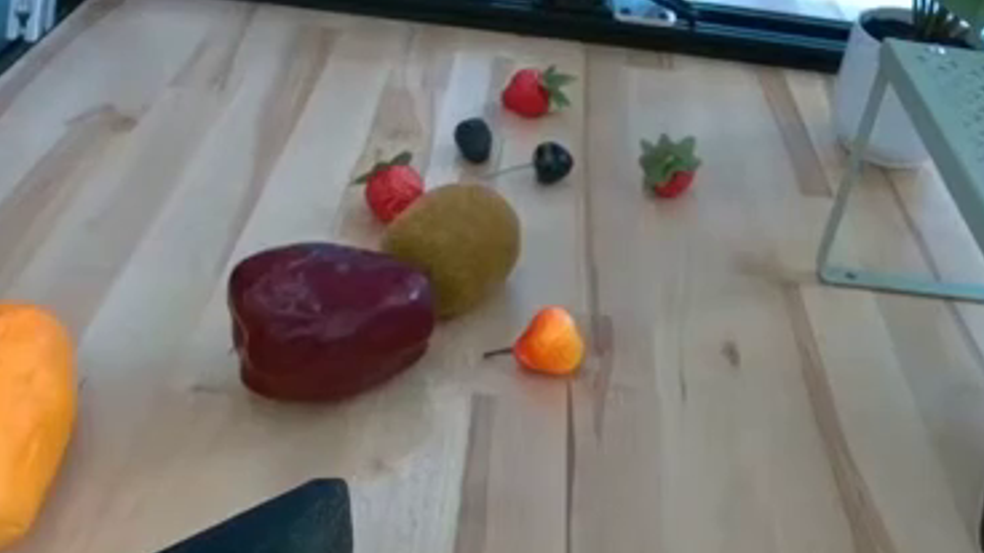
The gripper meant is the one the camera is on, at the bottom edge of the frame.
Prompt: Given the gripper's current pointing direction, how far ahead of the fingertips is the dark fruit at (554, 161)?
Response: 17.5 in

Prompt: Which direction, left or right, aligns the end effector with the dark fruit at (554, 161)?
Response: left

